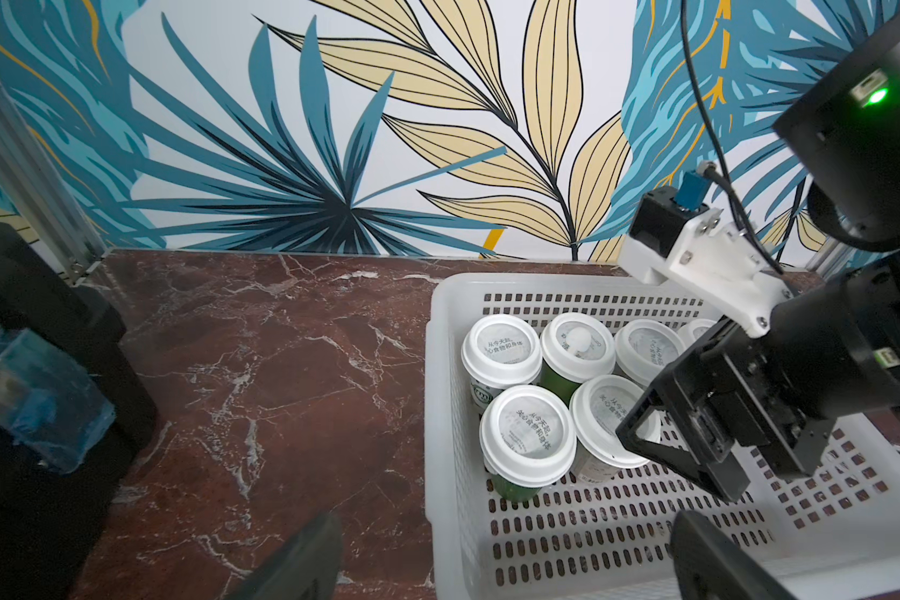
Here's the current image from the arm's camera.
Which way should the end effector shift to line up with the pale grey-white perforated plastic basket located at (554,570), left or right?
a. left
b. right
b.
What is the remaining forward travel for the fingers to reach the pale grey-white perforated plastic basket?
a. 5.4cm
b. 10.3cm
b.
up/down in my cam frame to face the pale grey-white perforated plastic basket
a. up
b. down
b.
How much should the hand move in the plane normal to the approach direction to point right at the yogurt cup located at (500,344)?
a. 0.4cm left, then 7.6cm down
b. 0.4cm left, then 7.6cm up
a.
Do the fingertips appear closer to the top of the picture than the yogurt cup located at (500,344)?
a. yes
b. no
b.
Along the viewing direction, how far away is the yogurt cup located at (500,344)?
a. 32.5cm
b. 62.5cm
a.
